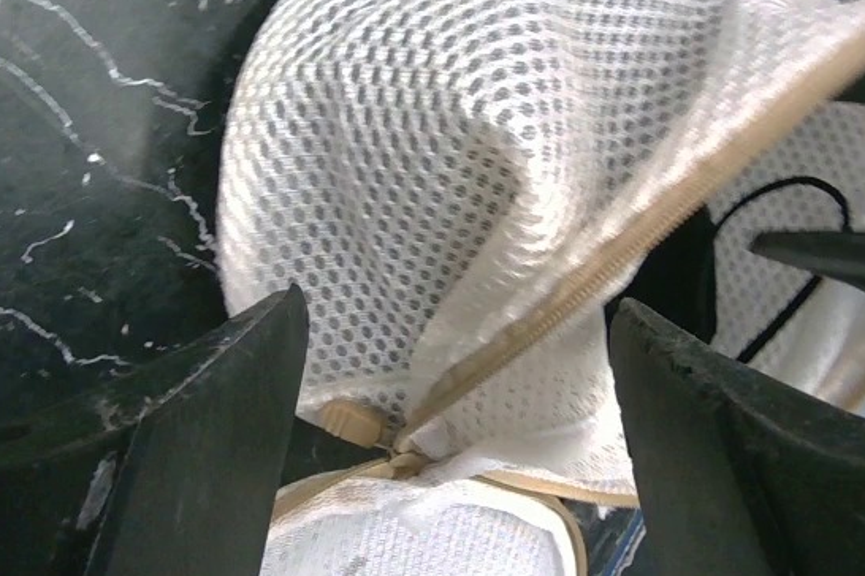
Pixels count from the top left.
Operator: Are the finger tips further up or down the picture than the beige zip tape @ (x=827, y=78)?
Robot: down
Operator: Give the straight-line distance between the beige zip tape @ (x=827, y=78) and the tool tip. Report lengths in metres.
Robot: 0.087
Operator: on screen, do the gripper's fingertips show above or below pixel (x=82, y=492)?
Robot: above
